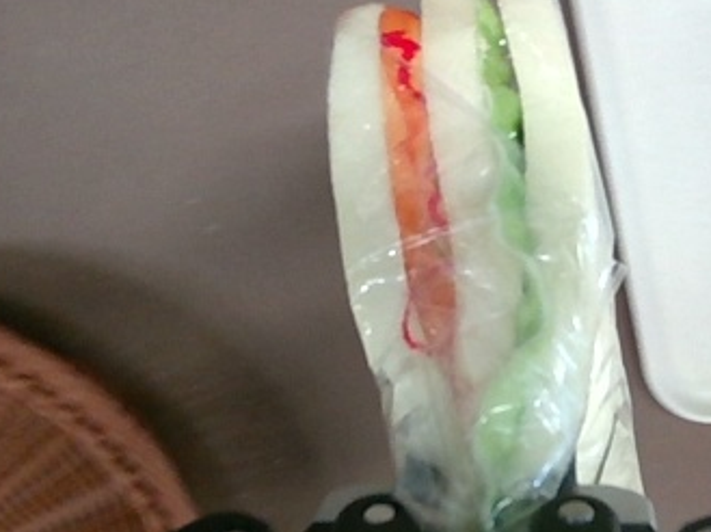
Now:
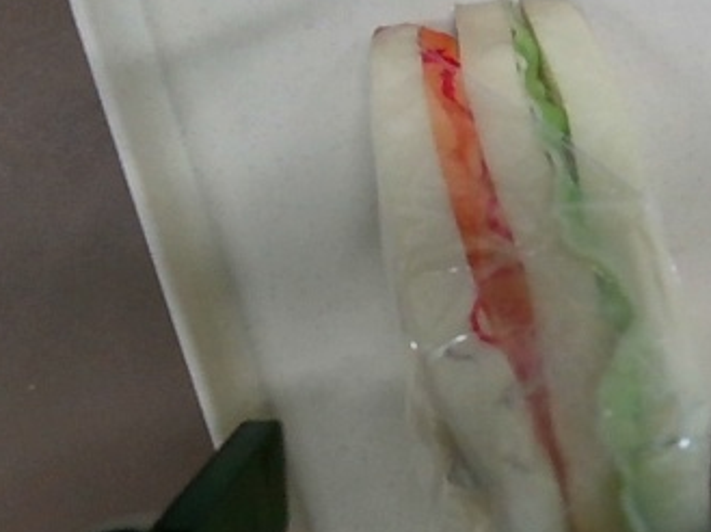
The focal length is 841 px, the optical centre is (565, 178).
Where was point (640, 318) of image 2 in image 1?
moved
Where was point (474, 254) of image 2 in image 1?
moved
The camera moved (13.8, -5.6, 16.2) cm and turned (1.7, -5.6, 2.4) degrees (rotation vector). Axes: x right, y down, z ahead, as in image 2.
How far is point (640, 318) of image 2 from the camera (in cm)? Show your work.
Same point in image 1: it moved, so can't triangulate
Depth by eye ~ 13.8 cm
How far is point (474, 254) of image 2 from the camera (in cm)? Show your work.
Same point in image 1: it moved, so can't triangulate
Depth by eye ~ 14.8 cm
